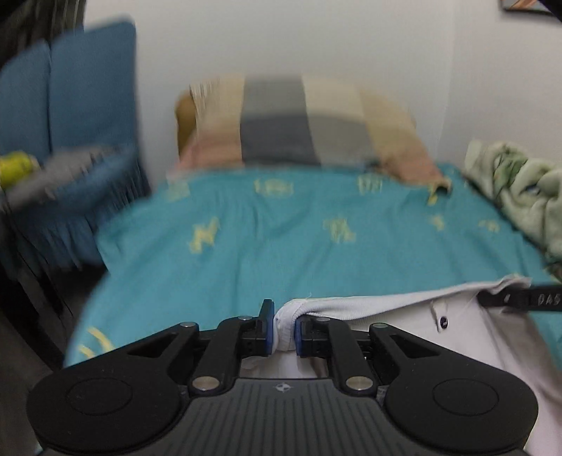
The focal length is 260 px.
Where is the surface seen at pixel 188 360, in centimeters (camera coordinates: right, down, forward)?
(-3.2, 3.9, 7.8)

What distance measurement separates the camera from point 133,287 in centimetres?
17.7

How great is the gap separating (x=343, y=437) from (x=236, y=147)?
0.506 m

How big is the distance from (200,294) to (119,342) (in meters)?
0.068

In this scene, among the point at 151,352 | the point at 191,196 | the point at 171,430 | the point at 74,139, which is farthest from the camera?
the point at 74,139

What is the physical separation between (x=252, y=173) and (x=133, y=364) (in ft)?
1.060

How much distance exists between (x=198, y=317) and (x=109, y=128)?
853mm

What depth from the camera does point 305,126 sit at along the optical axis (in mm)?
516

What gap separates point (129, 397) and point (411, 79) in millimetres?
1190

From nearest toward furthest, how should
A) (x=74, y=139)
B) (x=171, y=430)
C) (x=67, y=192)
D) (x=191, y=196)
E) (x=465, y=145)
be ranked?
(x=171, y=430)
(x=191, y=196)
(x=67, y=192)
(x=74, y=139)
(x=465, y=145)

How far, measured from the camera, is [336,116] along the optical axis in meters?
0.540

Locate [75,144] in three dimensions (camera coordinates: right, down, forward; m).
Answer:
(-0.707, -0.344, 0.634)

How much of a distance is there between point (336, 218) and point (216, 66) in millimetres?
753

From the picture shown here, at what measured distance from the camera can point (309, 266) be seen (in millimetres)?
212

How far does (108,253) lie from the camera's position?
207 millimetres

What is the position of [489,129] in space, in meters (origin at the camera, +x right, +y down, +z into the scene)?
(0.840, -0.476, 0.745)

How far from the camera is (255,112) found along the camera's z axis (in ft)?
1.684

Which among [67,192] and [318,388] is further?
[67,192]

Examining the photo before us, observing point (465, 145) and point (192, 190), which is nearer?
point (192, 190)

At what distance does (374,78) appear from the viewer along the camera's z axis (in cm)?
80.1

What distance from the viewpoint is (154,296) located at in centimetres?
17.3

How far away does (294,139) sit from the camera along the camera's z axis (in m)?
0.501

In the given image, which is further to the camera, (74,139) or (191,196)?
(74,139)
